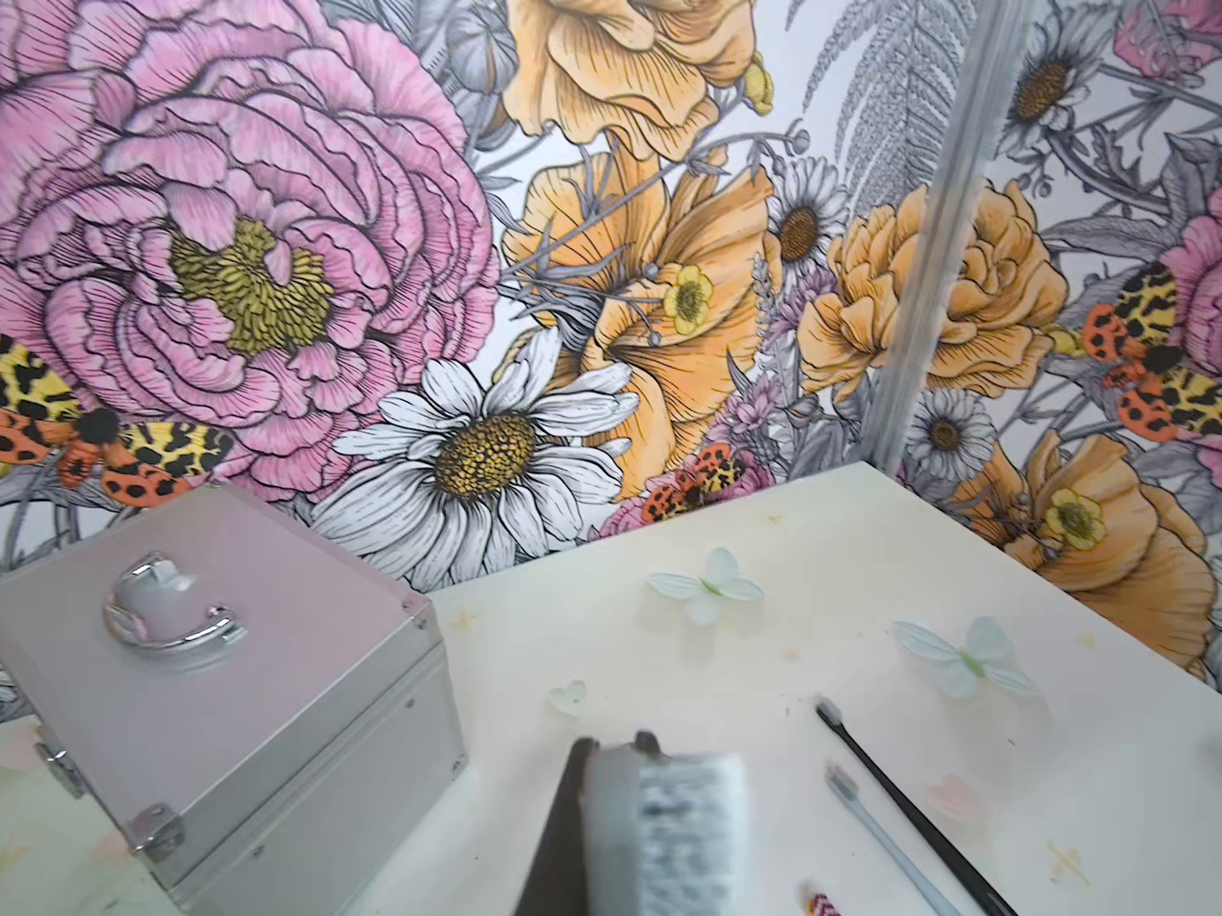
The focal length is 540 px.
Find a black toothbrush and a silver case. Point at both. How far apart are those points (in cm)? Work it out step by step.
Black toothbrush: pixel (972, 879), depth: about 34.9 cm
Silver case: pixel (267, 756), depth: about 26.0 cm
Gap in the image plane: about 41.6 cm
Depth gap = 34.9 - 26.0 = 8.9 cm
Straight-line distance = sqrt(gap in the image plane^2 + depth gap^2) = sqrt(41.6^2 + 8.9^2) = 42.5 cm
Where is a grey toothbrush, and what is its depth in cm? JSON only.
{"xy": [844, 786], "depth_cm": 39.5}
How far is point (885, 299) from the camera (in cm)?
69.0
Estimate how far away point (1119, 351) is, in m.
0.54
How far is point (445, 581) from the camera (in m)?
0.59
